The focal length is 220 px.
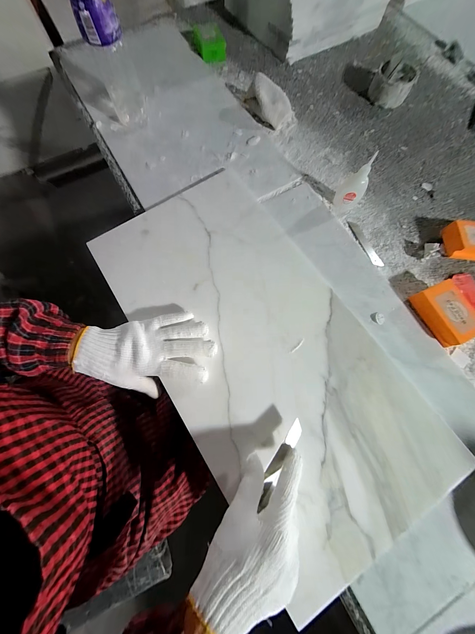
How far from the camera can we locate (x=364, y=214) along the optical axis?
1.369 feet

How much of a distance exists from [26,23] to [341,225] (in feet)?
5.145

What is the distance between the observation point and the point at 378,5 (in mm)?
500

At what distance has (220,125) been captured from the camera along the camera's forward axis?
468 mm

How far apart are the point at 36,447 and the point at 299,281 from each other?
373 mm

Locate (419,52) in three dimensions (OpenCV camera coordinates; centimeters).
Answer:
(44.7, -64.9, 53.7)

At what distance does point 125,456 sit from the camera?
0.339 meters

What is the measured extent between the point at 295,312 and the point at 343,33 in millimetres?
724

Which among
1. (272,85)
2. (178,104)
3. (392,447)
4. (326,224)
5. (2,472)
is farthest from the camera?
(178,104)

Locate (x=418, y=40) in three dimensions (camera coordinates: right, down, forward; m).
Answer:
(0.449, -0.686, 0.542)

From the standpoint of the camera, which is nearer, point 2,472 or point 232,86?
point 2,472

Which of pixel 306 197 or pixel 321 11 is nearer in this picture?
pixel 306 197

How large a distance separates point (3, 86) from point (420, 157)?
1778 millimetres

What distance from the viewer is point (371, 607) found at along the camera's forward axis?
262 mm

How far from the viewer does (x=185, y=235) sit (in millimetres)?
393

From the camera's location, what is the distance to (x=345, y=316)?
0.350 m

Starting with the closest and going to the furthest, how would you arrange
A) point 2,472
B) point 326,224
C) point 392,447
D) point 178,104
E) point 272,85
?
1. point 2,472
2. point 392,447
3. point 326,224
4. point 272,85
5. point 178,104

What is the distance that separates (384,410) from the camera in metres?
0.308

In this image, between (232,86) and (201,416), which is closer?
(201,416)

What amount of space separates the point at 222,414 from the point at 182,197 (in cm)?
38.1

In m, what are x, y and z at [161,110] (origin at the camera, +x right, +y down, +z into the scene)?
(-0.173, -0.472, 0.500)

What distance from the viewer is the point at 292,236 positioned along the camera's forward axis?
39.6 cm

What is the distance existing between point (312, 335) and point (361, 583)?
30.9 cm
